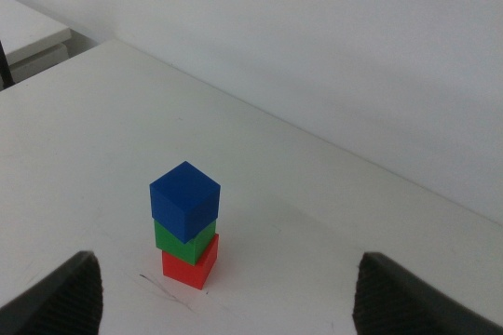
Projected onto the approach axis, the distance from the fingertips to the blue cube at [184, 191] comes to 0.257 metres.
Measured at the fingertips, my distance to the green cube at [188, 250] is 0.320 metres.
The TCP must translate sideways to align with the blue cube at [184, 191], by 0.028 metres left.
